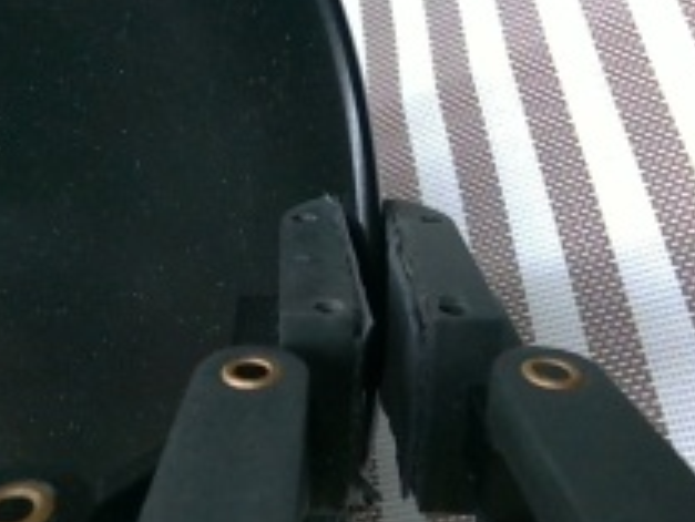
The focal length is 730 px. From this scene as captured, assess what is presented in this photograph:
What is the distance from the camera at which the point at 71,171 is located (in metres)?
0.194

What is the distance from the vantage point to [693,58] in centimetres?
18.8

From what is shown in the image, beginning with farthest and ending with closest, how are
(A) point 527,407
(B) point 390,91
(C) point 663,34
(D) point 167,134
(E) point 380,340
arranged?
(B) point 390,91 > (C) point 663,34 > (D) point 167,134 > (E) point 380,340 > (A) point 527,407

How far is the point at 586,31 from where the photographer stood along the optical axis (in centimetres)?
20.7

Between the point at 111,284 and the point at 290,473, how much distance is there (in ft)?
0.467

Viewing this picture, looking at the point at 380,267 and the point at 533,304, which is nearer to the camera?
the point at 380,267

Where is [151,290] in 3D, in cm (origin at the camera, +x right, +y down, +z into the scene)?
(-4.9, 0.7, 17.9)

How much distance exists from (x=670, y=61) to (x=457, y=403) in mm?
150

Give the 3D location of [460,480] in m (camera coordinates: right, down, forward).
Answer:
(0.012, 0.024, 0.081)

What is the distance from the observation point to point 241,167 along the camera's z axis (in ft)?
0.526

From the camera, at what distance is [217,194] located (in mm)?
166

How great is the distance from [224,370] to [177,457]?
0.042 ft

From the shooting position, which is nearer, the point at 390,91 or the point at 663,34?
the point at 663,34

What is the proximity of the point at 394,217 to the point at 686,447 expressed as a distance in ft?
0.312

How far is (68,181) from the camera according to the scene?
194mm

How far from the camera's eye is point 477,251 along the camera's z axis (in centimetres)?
19.7

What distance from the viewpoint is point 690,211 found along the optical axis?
175 millimetres

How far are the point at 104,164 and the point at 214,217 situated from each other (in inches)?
1.66

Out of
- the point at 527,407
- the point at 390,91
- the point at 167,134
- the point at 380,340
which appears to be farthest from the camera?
the point at 390,91

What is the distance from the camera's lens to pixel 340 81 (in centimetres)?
10.5

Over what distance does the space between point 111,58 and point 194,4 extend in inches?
1.32

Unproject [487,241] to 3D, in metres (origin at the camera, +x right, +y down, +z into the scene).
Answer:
(0.037, -0.006, 0.197)

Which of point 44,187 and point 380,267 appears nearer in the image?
point 380,267
